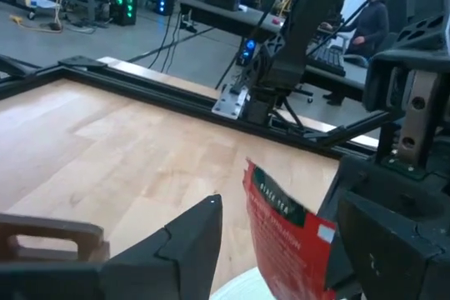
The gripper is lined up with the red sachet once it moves 0.005 m to the right and 0.006 m down.
